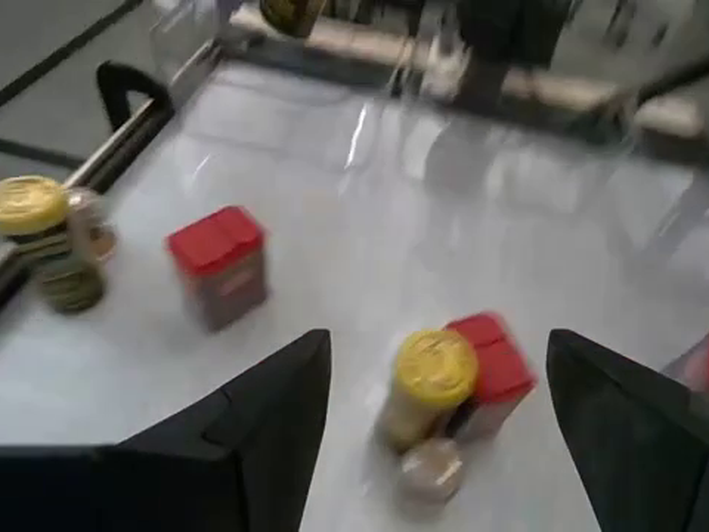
Relative to the camera, pixel (132, 212) sits at a depth of 492 millimetres.
Pixel (195, 232) is at a depth of 372 millimetres.
Comparing pixel (609, 438) with pixel (145, 314), the nearer to the camera is pixel (609, 438).
Measured from the camera, pixel (460, 353) is 293 millimetres away.
With pixel (281, 144) set to zero depth, pixel (92, 43) sits at 1785 millimetres.
